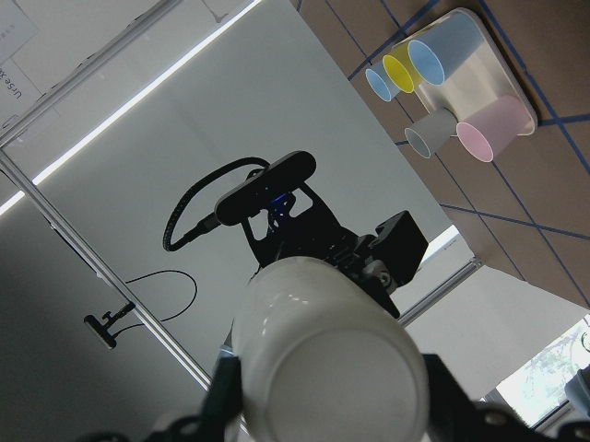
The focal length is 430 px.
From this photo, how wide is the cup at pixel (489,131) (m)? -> 0.066
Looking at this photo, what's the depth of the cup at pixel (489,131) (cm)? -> 61.8
